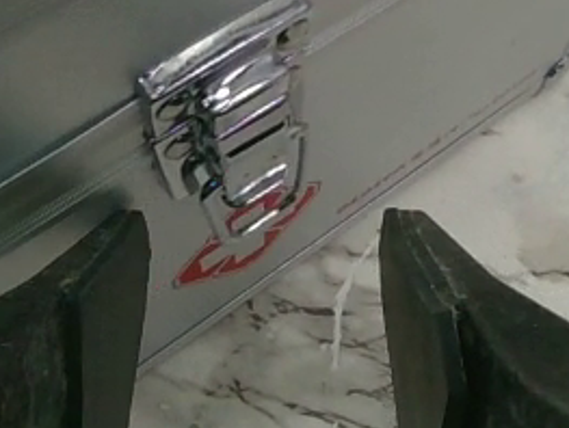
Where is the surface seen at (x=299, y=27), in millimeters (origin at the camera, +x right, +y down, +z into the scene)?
(2, -29, 129)

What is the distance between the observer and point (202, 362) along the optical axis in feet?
0.771

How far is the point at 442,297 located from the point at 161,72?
5.0 cm

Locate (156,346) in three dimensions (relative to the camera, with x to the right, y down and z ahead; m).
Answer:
(-0.032, 0.033, 0.222)

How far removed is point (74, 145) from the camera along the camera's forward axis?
121 mm

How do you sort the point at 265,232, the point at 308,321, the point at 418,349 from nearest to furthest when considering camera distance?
the point at 418,349
the point at 265,232
the point at 308,321

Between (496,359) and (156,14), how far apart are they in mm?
61

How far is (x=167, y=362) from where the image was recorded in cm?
23.5

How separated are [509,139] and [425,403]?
16.9 centimetres

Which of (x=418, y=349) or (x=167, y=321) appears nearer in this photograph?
(x=418, y=349)

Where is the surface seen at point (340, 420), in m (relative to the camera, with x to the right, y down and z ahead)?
(0.015, 0.053, 0.229)

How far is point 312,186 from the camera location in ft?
0.658

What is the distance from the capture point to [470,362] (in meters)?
0.086

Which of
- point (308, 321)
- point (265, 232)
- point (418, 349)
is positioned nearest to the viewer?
point (418, 349)

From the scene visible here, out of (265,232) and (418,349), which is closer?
(418,349)

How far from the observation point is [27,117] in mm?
110

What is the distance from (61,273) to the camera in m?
0.113

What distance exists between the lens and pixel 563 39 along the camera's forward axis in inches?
9.33

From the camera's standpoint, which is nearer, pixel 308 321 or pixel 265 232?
pixel 265 232

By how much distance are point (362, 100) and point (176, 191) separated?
4.9cm

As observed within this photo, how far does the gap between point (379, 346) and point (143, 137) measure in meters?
0.125

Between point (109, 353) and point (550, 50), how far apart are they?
17.1 centimetres

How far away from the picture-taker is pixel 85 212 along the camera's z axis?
5.43 inches
